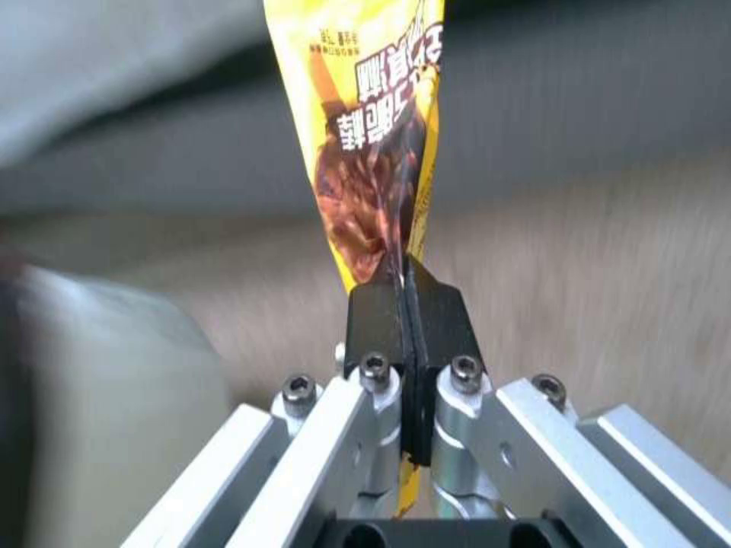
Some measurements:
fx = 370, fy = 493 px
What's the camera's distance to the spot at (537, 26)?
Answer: 12.8 inches
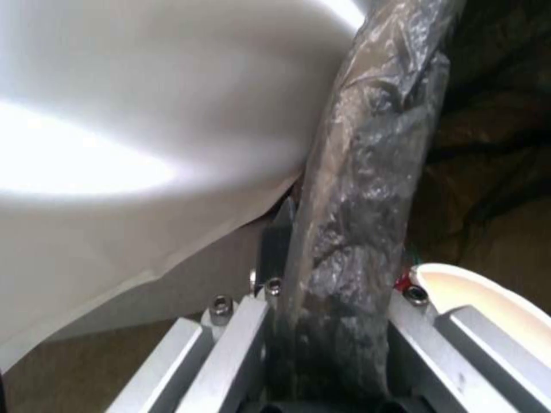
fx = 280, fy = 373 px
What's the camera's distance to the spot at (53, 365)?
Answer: 14.9 inches
